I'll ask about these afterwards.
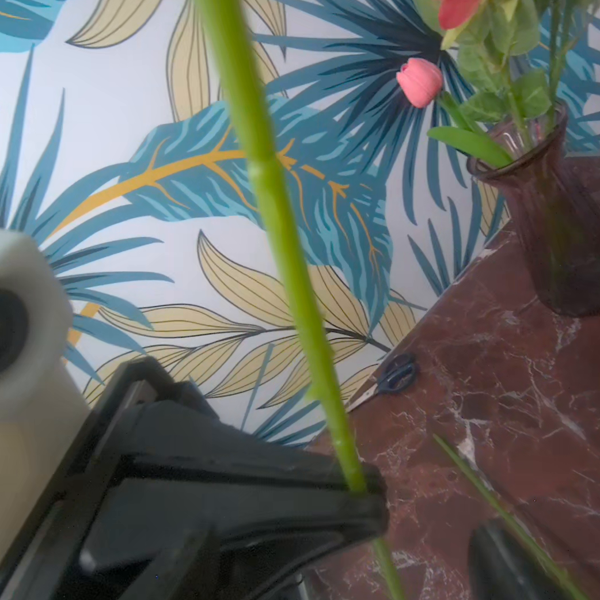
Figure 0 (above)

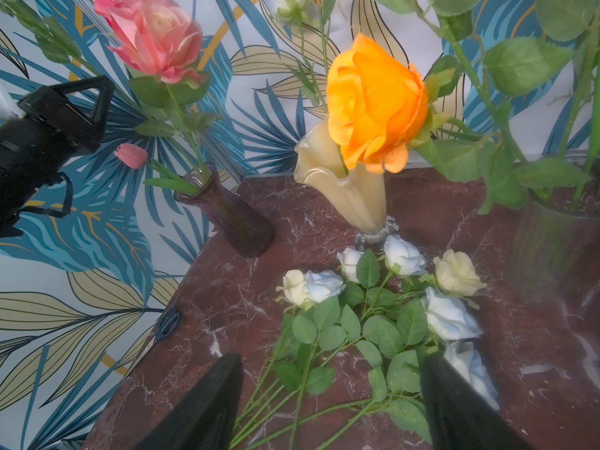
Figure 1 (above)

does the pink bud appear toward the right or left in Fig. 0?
right
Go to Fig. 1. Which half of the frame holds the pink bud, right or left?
left
